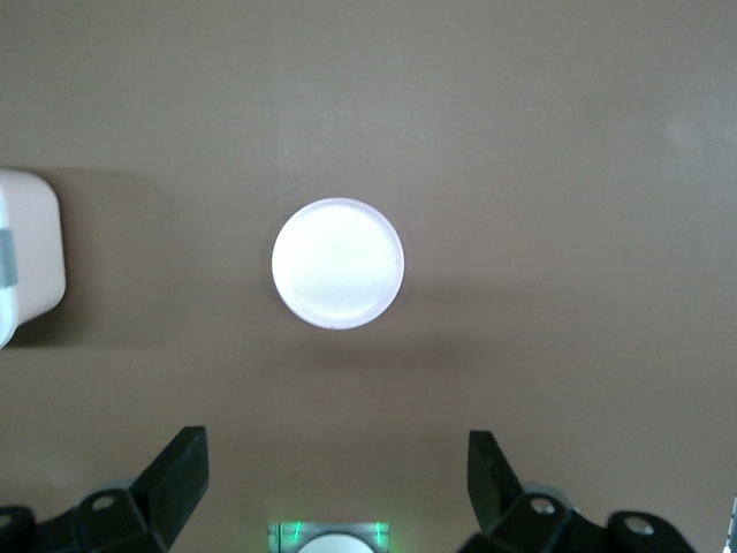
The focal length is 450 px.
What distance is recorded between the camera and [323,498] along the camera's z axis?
0.713m

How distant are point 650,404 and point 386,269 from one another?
0.473 m

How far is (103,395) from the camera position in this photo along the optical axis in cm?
67.4

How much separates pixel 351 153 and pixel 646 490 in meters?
0.715

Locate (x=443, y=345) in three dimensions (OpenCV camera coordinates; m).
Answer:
(0.109, 0.100, 0.673)

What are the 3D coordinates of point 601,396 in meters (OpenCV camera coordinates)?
(0.361, 0.185, 0.694)

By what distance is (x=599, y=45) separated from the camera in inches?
23.72

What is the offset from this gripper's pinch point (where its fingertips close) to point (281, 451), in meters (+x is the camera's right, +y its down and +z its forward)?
(-0.130, 0.211, 0.533)

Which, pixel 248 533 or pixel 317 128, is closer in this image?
pixel 317 128

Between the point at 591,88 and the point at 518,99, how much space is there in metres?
0.102

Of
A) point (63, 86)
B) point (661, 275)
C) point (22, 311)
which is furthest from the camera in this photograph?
point (661, 275)

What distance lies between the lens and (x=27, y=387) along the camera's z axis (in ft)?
2.195

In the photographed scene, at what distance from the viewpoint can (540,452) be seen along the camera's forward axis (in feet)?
2.321

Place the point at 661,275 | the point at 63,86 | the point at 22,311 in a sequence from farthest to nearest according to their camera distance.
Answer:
1. the point at 661,275
2. the point at 63,86
3. the point at 22,311

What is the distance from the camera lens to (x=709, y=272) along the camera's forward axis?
662 mm

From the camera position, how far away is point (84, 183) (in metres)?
0.619

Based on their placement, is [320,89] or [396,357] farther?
[396,357]

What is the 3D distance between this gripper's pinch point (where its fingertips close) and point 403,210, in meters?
0.501

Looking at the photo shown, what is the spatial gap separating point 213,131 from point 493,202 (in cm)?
40.4

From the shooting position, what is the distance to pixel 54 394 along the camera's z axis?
672 millimetres

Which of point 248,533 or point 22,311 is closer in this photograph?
point 22,311

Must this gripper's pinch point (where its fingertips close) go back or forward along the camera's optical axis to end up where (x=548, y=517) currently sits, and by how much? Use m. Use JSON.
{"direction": "back", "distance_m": 0.064}

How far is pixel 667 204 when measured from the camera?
643 millimetres

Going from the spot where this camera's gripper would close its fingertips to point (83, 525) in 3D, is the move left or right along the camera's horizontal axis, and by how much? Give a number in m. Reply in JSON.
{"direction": "left", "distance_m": 0.053}

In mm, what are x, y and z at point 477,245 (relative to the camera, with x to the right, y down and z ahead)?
(154, -48, 648)

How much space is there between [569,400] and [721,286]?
0.284 m

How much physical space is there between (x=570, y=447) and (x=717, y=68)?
0.591m
